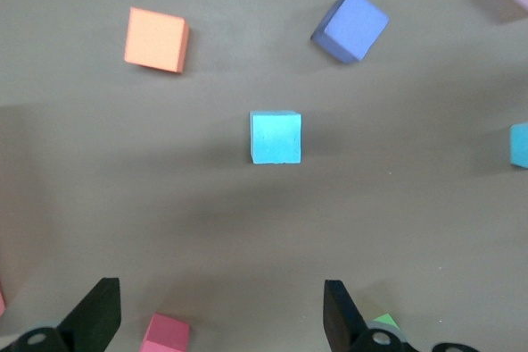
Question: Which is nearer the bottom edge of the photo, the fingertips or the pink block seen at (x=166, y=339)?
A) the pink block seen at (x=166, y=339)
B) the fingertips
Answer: A

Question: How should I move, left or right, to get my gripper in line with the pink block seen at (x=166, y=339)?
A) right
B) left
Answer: B

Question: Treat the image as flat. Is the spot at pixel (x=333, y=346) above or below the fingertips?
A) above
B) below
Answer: B

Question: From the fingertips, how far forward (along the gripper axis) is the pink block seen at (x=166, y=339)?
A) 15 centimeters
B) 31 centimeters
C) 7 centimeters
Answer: B

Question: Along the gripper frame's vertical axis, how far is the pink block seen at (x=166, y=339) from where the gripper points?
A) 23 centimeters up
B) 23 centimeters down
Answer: B

